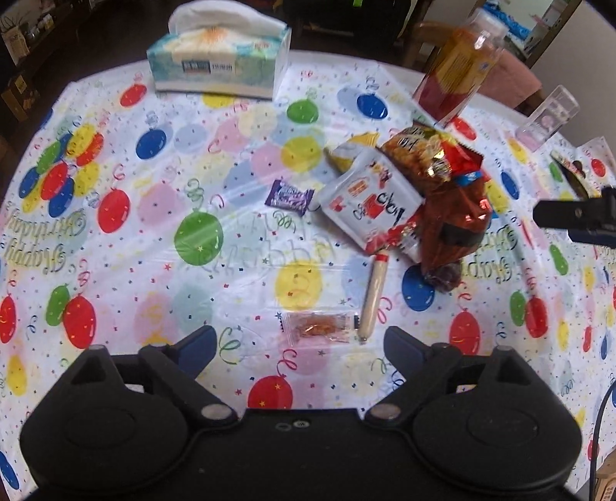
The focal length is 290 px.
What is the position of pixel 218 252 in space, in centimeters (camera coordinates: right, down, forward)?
(-7.5, -0.9, 24.7)

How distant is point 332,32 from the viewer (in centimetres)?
138.4

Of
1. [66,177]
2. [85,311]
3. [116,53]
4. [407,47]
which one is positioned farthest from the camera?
[116,53]

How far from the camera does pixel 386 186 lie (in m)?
0.227

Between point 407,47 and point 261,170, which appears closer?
point 261,170

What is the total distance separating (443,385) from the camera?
7.1 cm

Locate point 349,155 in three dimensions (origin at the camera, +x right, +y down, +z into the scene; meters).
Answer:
(0.045, -0.103, 0.262)

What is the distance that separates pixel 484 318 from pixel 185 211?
328mm

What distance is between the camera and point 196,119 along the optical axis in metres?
0.289

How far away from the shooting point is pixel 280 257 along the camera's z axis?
0.831 ft

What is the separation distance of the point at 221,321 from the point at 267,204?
0.116 m

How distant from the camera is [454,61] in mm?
240

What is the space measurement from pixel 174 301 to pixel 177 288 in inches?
0.48

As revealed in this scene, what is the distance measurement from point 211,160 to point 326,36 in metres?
1.814

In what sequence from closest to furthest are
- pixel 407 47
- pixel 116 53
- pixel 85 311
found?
pixel 85 311 → pixel 407 47 → pixel 116 53

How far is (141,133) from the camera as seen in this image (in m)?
0.275

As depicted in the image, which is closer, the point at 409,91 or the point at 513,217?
the point at 513,217

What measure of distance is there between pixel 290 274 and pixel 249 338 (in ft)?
0.214

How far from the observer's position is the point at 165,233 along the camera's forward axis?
24.4 cm

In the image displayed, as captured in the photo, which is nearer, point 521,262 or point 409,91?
point 521,262

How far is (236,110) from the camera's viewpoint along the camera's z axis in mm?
300

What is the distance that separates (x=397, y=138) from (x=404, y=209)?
0.286 feet

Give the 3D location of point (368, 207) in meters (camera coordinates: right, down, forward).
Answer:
(0.056, -0.046, 0.236)
